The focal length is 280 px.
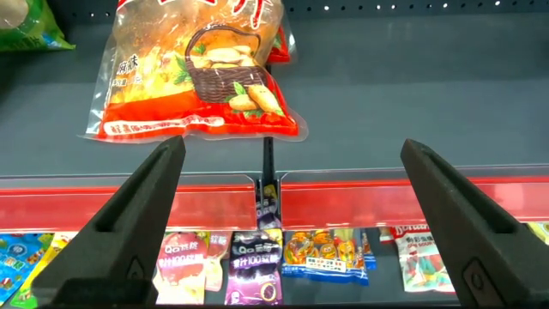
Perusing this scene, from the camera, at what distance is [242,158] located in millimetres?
298

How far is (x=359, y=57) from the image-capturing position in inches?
15.92

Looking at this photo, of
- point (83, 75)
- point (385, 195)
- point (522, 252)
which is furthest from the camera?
point (83, 75)

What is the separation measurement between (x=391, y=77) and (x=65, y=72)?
0.464 metres

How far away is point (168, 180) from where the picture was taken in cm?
10.8

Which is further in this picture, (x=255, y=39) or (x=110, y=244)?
(x=255, y=39)

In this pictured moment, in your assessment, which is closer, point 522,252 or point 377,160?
point 522,252

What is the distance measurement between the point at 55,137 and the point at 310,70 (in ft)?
1.079

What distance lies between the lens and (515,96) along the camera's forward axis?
32.9 centimetres

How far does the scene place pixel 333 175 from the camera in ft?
0.912

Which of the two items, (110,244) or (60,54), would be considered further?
(60,54)

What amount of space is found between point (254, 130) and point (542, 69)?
15.14 inches

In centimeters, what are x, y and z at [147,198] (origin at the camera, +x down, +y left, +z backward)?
(1.3, 4.1, -8.9)

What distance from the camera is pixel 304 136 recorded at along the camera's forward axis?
1.012ft

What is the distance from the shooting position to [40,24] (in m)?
0.426

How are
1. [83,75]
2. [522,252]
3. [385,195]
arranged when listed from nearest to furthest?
1. [522,252]
2. [385,195]
3. [83,75]

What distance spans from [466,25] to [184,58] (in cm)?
44.9

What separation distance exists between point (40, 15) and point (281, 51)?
376mm

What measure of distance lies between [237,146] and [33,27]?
38.9 centimetres

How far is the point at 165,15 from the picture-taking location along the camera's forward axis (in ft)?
1.031

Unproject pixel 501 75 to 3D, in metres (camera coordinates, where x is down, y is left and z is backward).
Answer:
(-0.108, -0.295, -0.359)

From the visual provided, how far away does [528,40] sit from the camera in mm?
411

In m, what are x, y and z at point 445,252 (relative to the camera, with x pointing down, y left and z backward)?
(0.033, -0.059, -0.096)
